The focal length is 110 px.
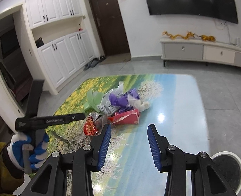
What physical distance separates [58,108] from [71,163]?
1.576 ft

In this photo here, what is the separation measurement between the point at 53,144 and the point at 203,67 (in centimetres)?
187.2

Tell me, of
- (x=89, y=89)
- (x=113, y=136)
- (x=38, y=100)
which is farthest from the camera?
(x=89, y=89)

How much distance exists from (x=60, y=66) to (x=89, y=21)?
137.3 cm

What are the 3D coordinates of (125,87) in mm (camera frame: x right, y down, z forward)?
(20, -42, 439)

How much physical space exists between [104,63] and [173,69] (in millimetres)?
1573

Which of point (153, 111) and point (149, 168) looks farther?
point (153, 111)

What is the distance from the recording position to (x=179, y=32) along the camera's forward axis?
130.6 centimetres

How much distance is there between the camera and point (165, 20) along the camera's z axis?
127.2 cm

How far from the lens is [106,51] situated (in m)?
2.809

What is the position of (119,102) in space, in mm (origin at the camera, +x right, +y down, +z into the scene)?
(-2, 13, 298)

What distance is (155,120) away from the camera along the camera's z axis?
27.5 cm

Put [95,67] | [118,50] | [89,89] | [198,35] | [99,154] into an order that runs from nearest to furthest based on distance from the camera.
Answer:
[99,154] → [89,89] → [198,35] → [95,67] → [118,50]

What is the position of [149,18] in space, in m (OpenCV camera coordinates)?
(0.427, -1.281, 1.356)

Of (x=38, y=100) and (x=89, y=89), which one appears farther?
(x=89, y=89)

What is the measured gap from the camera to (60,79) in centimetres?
189.3

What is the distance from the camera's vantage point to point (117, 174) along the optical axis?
18.7cm

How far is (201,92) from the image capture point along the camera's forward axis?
0.902m

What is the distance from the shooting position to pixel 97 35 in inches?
97.97

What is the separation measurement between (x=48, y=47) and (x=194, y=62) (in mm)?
2573

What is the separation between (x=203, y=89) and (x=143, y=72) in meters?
0.883

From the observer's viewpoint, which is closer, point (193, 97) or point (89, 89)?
point (193, 97)

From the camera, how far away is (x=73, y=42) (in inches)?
79.32
